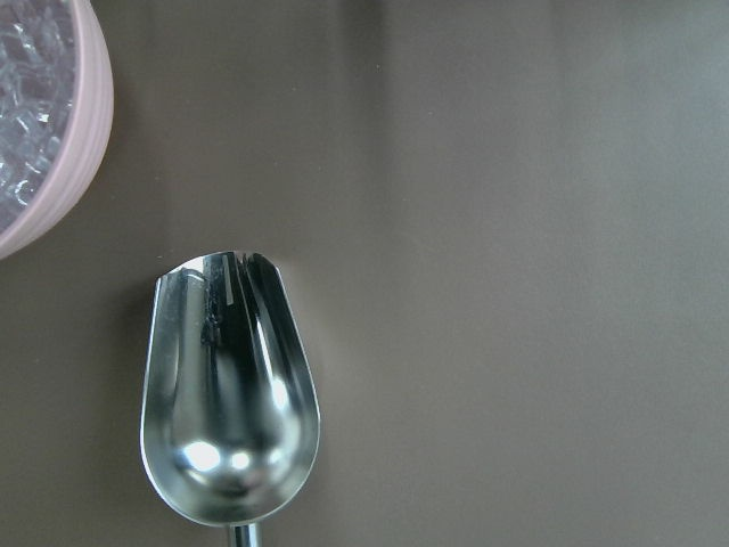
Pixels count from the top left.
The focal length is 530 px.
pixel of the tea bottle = Not in this picture.
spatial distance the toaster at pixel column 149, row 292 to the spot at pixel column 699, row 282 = Not in view.
the metal scoop range from camera = 292 millimetres.
spatial distance the spot at pixel column 111, row 356 to the spot at pixel column 285, row 59 = 207 millimetres.
the spot at pixel column 269, row 496 camera distance = 284 millimetres.
